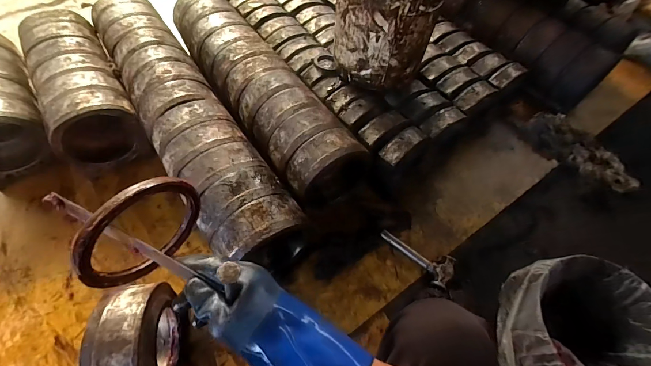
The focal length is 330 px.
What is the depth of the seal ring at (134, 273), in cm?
40.9
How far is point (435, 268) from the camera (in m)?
0.899
